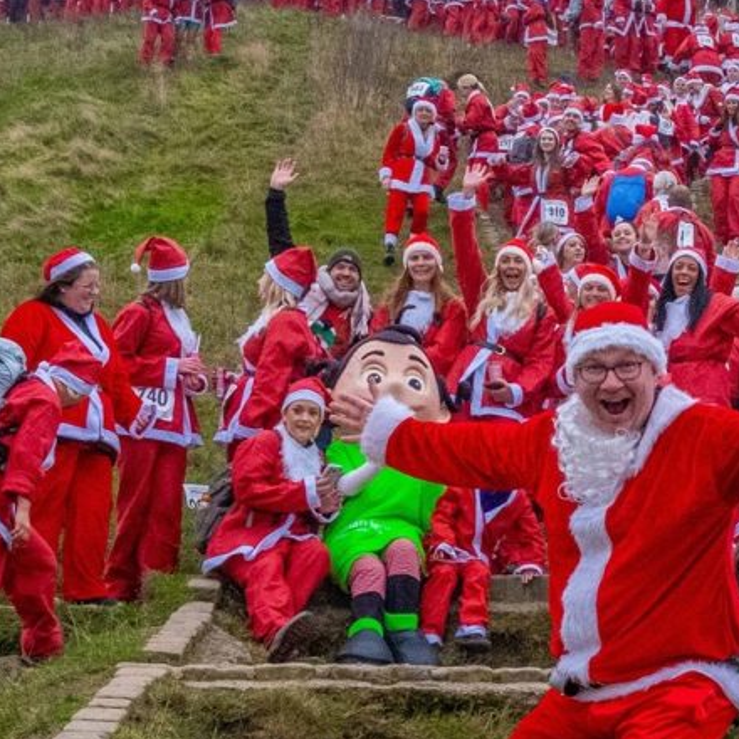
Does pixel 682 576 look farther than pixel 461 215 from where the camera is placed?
No

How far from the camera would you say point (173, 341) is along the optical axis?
12326 millimetres

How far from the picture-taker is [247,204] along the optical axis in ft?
77.2

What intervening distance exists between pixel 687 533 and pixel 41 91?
78.5 ft

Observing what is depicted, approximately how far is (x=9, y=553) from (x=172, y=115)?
17.7 m

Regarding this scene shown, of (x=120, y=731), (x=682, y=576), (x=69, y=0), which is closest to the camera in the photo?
(x=682, y=576)

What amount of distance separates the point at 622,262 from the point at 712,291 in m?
1.75

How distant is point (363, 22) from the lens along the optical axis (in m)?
33.2

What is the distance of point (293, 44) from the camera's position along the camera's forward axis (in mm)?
32102

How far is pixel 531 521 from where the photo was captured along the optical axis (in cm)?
1145

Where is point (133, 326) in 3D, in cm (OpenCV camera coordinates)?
(-124, -23, 1227)

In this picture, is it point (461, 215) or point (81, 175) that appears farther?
point (81, 175)

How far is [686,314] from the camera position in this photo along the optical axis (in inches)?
501

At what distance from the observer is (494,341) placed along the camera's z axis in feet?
40.1

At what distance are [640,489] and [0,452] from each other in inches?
189

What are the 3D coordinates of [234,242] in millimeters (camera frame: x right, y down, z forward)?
(-1271, -1194, 21877)

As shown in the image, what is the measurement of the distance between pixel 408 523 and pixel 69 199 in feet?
45.7

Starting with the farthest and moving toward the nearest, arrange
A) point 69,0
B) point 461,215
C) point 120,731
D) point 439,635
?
point 69,0, point 461,215, point 439,635, point 120,731

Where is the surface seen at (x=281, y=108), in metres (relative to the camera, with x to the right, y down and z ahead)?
(-1.06, -3.13, 27.79)

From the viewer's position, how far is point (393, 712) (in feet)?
29.5

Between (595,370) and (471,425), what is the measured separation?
0.56m

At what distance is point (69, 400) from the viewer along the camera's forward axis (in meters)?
11.0

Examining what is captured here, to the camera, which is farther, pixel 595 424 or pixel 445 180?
pixel 445 180
